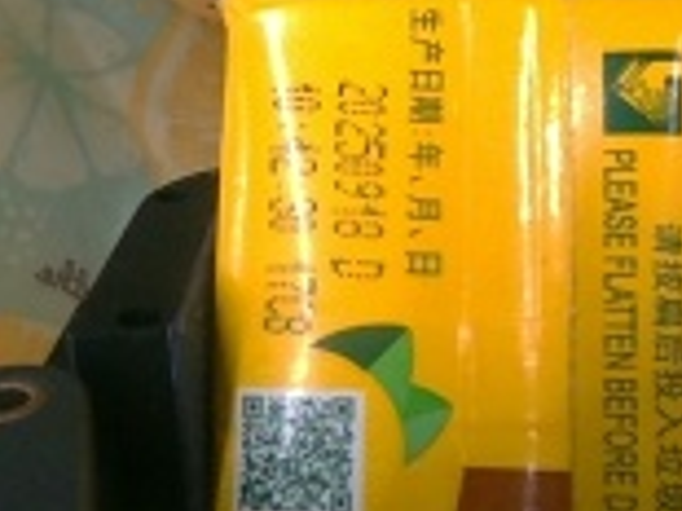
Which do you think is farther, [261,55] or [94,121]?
[94,121]

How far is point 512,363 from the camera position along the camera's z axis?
82mm

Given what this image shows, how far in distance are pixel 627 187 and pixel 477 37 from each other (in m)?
0.019

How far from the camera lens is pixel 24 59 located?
0.156m

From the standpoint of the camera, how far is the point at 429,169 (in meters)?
0.085

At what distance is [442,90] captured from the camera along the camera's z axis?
8.6 centimetres

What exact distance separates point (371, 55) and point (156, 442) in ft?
0.128

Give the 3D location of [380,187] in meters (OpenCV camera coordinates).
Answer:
(0.004, -0.006, 0.085)

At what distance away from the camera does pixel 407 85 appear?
0.086 metres

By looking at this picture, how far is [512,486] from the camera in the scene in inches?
3.17

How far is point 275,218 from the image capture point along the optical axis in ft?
0.281

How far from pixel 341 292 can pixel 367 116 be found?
16 millimetres

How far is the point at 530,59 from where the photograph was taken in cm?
8.6

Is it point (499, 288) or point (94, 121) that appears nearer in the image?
point (499, 288)

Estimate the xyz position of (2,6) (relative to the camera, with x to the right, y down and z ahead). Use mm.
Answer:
(-51, -38, 147)

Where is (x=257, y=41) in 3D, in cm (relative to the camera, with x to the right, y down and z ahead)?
(-0.8, -2.0, 8.8)

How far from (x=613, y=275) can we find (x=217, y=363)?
3.6 centimetres

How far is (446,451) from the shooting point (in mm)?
81

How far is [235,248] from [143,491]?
0.023 m

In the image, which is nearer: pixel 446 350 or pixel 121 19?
pixel 446 350
